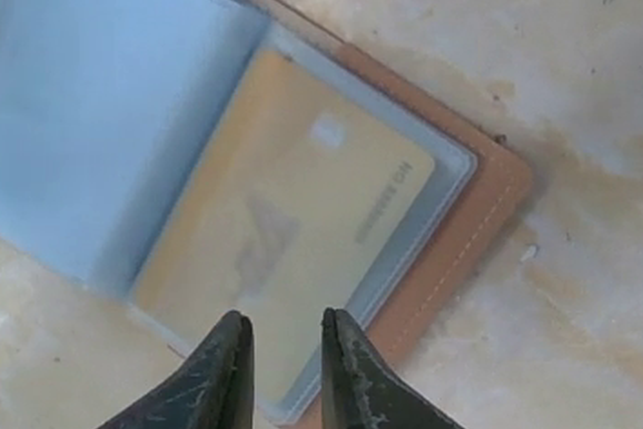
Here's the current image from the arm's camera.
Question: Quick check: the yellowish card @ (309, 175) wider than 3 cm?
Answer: yes

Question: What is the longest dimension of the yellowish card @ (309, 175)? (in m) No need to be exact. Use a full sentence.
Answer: The physical length of the yellowish card @ (309, 175) comes to roughly 0.08 m.

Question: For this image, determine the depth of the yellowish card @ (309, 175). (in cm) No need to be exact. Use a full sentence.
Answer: Measured from the camera, the yellowish card @ (309, 175) is 21 cm away.

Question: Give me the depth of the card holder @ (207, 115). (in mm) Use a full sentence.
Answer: In camera coordinates, the card holder @ (207, 115) has a depth of 206 mm.

